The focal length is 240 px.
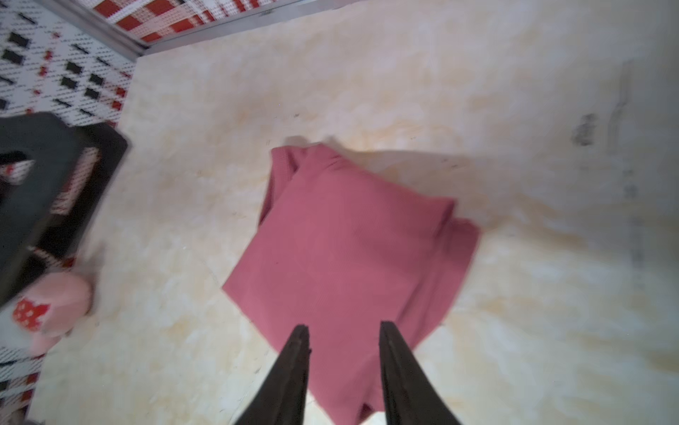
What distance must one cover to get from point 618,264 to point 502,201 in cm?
7.2

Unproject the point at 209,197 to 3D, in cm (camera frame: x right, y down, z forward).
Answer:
(-18.2, -1.7, 33.2)

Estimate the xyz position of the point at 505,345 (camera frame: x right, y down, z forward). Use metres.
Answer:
(0.116, 0.088, 0.167)

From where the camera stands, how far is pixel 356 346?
7.41 inches

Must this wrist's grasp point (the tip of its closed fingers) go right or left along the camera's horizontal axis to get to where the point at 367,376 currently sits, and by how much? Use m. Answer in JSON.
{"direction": "right", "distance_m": 0.021}

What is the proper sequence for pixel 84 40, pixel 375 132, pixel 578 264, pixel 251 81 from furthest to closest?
1. pixel 84 40
2. pixel 251 81
3. pixel 375 132
4. pixel 578 264

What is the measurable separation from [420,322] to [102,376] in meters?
0.486

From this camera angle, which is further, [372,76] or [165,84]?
[165,84]

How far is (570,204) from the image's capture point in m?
0.166

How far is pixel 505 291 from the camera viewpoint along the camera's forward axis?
17.2 cm

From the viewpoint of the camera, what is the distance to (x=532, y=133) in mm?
184

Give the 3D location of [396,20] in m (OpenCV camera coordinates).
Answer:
(0.062, -0.193, 0.259)

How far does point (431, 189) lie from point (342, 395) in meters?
0.173

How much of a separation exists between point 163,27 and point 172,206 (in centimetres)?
34.9

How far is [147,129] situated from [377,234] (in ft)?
1.635

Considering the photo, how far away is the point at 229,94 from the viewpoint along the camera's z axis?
1.177ft

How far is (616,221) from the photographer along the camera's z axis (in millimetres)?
155

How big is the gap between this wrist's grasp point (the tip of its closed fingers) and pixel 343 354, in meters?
0.113

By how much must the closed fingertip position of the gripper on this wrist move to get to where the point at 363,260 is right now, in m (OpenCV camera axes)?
(0.018, -0.014, 0.093)

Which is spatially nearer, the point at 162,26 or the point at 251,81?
the point at 251,81

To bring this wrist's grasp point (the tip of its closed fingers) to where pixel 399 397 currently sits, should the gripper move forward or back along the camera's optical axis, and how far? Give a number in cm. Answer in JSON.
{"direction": "back", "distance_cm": 2.4}

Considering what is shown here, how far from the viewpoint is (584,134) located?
17.1cm

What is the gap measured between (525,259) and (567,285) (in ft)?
0.088

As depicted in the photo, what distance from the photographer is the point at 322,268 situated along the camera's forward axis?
20.8 cm

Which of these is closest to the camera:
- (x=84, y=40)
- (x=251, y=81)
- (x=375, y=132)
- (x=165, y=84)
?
(x=375, y=132)

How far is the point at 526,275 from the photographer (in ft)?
0.555

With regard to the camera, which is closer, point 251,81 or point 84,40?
point 251,81
